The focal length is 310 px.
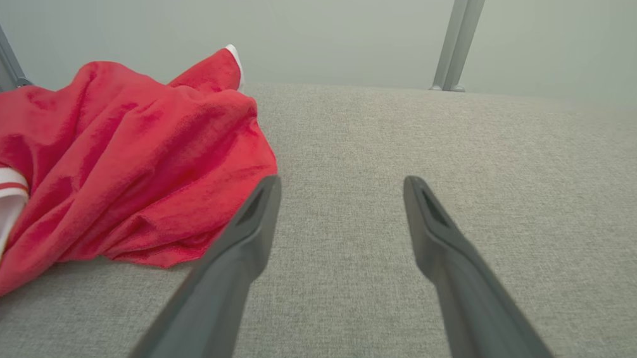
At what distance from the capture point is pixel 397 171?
0.825 ft

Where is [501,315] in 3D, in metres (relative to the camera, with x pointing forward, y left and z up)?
(0.063, -0.038, -0.028)

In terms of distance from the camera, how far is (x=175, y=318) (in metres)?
0.06

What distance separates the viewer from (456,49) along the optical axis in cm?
59.8

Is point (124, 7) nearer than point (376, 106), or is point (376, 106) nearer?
point (376, 106)

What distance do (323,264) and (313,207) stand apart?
0.149 feet

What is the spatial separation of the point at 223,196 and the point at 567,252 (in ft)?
0.74

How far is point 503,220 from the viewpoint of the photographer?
0.705 feet

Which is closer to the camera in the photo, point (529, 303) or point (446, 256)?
point (446, 256)

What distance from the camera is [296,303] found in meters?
0.17

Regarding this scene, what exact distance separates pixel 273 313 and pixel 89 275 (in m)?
0.11

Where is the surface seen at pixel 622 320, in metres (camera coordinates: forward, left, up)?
(0.164, -0.173, -0.081)

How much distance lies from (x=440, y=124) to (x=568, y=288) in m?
0.18

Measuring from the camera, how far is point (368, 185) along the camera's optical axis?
0.783ft

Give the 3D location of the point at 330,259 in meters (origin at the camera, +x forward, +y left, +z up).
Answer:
(0.190, -0.007, -0.049)

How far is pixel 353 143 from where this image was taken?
0.922 ft

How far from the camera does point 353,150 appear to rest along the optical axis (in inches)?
10.69

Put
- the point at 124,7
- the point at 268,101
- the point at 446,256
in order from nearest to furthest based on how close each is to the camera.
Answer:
1. the point at 446,256
2. the point at 268,101
3. the point at 124,7

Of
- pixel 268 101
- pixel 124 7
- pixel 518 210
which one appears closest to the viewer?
pixel 518 210

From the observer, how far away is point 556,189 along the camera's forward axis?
24.0 cm

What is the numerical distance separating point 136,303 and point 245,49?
1.753ft

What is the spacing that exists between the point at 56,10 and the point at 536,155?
0.78 meters
